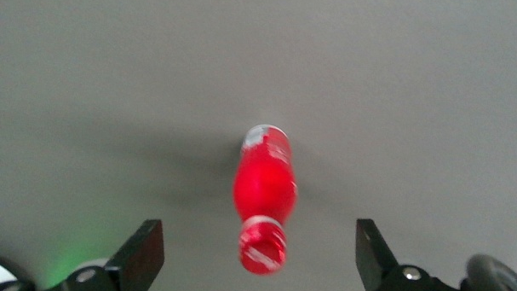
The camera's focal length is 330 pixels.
how far the small slim red coke bottle from gripper fingers
I need it in cm. -> I estimate 6.6 cm.
